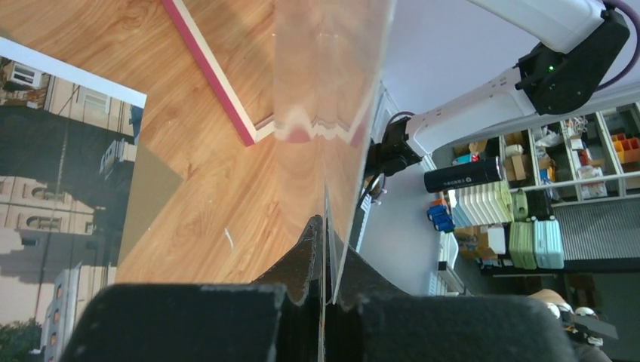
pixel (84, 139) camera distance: 312 mm
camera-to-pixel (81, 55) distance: 327 mm
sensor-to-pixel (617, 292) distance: 3236 mm
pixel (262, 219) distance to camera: 472 mm
